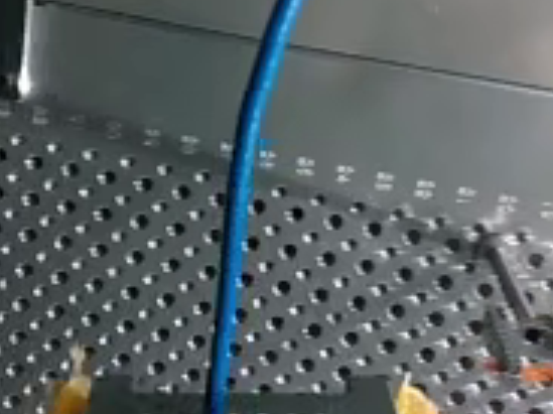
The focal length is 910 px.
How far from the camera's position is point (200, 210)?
0.472 metres

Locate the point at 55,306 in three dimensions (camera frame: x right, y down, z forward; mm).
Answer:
(-121, 54, 490)

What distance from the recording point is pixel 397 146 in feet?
1.483

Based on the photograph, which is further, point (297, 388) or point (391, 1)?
point (297, 388)

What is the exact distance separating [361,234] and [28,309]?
0.610 feet

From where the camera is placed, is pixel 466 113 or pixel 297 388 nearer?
pixel 466 113

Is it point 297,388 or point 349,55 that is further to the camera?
point 297,388

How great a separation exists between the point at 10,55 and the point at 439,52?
0.691ft

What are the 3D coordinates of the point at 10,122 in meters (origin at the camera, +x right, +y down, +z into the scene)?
(-0.138, -0.044, 0.470)

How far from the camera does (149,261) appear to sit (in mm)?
478

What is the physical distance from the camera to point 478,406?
47.5 centimetres

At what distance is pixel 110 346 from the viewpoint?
1.609 feet

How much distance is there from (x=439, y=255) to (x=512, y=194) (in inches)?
1.78

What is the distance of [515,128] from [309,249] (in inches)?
4.51

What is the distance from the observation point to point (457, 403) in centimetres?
47.8

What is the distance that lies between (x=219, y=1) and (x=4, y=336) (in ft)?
0.709

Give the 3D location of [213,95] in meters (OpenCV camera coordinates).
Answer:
(-0.032, -0.055, 0.456)

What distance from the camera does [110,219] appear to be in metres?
0.475

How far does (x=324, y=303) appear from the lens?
0.472 m

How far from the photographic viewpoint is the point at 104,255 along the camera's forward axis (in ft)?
1.576

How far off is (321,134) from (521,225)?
0.351ft
